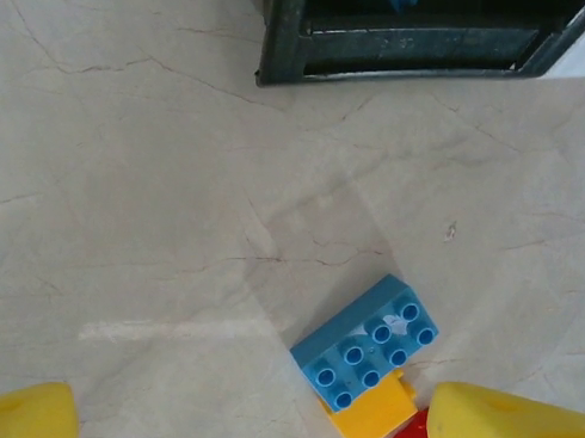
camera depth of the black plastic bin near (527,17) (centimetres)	16.9
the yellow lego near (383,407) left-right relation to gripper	right
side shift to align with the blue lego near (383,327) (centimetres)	right: 6.1
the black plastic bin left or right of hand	right
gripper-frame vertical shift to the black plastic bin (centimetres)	up: 6.8
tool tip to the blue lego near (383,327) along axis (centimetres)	10.5
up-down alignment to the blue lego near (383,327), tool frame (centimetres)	down: 6.2
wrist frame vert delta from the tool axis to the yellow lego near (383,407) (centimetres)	down: 10.7
